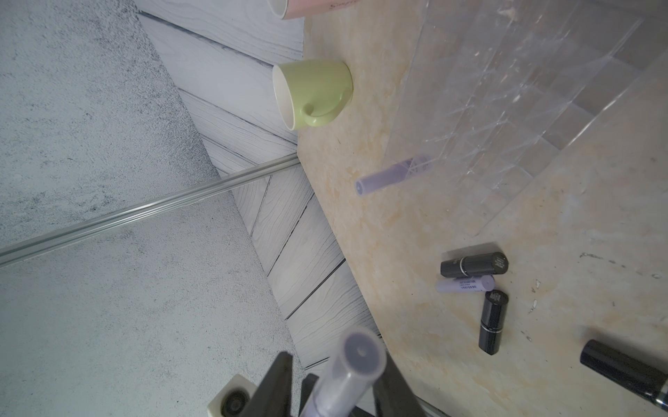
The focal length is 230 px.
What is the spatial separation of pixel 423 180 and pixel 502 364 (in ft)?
0.728

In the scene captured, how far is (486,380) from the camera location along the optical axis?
0.309 meters

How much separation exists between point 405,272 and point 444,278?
8.9cm

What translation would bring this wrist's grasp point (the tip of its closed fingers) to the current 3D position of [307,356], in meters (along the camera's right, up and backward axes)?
(-0.064, -0.294, -0.550)

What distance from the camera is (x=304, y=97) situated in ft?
1.031

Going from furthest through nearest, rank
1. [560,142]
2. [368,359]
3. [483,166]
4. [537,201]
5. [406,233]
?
1. [406,233]
2. [483,166]
3. [537,201]
4. [560,142]
5. [368,359]

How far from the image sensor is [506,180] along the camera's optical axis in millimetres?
199

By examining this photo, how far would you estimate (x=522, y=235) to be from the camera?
0.204 meters

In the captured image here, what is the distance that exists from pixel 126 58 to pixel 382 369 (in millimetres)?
582

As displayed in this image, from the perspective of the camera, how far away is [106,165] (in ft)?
1.657

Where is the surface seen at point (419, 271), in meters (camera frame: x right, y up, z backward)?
(0.138, -0.071, -0.362)

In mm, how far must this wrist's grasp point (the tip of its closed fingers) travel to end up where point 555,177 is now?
194

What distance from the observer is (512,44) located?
0.162 metres

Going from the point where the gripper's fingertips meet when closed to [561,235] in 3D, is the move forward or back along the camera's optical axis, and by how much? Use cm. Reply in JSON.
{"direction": "forward", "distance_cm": 8.2}

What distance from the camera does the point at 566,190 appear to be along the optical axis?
165 mm

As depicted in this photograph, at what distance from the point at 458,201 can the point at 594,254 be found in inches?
4.30

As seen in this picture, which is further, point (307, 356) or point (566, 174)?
point (307, 356)

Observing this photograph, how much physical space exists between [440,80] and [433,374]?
1.475ft

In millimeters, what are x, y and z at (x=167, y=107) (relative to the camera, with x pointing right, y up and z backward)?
(-333, 219, -479)

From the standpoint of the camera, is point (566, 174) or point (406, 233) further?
point (406, 233)

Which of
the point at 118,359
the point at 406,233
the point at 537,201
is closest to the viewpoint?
the point at 537,201

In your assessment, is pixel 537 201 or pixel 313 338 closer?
pixel 537 201

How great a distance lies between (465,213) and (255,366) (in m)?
0.616

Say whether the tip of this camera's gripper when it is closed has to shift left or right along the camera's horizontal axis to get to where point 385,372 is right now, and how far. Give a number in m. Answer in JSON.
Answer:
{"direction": "right", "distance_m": 0.018}

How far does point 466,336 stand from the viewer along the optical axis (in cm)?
31.6

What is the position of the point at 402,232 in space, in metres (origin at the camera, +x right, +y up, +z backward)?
(0.113, -0.015, -0.367)

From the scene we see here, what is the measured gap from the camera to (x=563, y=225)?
17.4 cm
